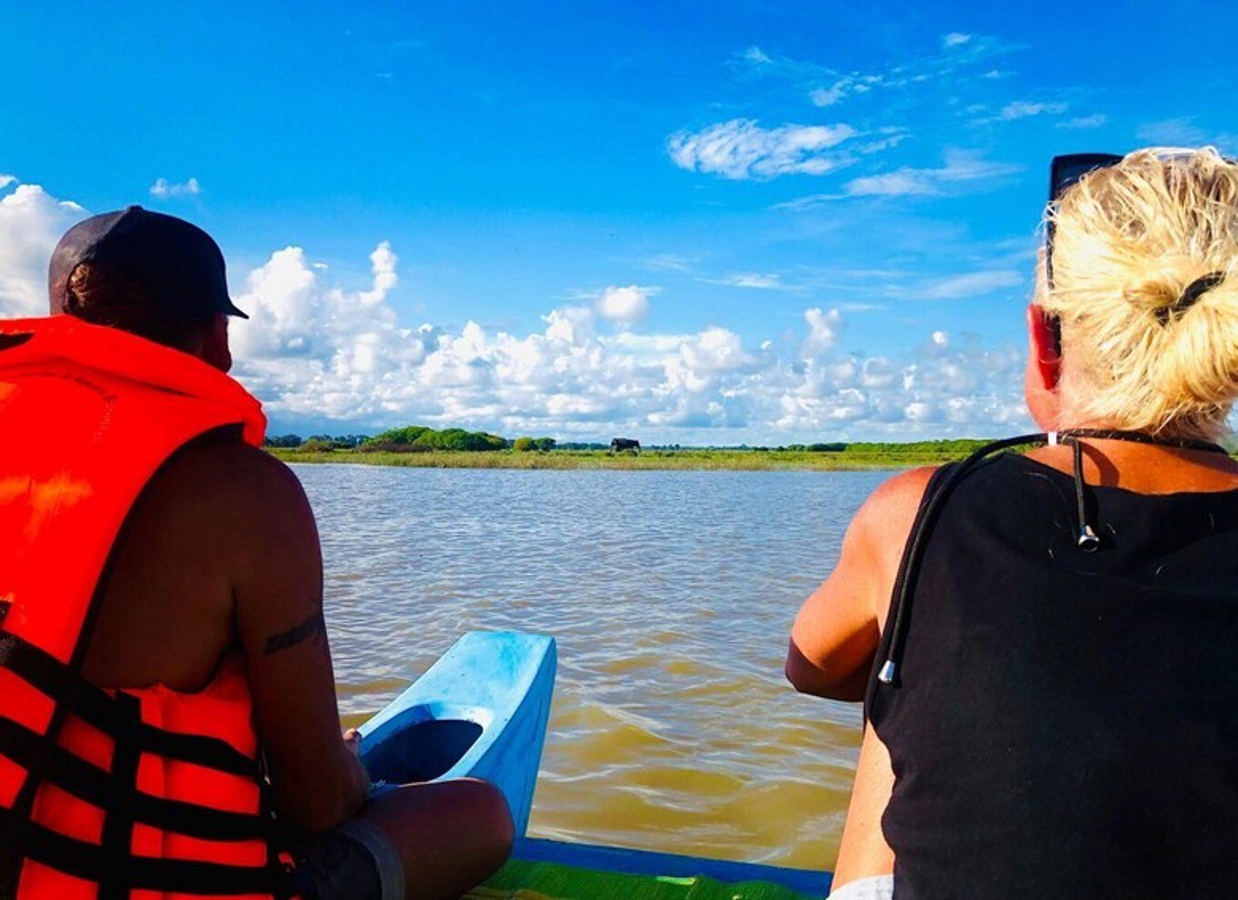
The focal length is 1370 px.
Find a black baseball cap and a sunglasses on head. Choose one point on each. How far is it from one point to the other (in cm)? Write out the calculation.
Black baseball cap: at (147, 262), depth: about 149.3 cm
Sunglasses on head: at (1063, 182), depth: about 139.5 cm
Offset in the image plane: about 97.1 cm
Depth offset = 149.3 - 139.5 = 9.8 cm
Straight-line distance = sqrt(offset in the image plane^2 + depth offset^2) = sqrt(97.1^2 + 9.8^2) = 97.6 cm
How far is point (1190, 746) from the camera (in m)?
1.175
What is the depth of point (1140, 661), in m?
1.194
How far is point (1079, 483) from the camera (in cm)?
124.9
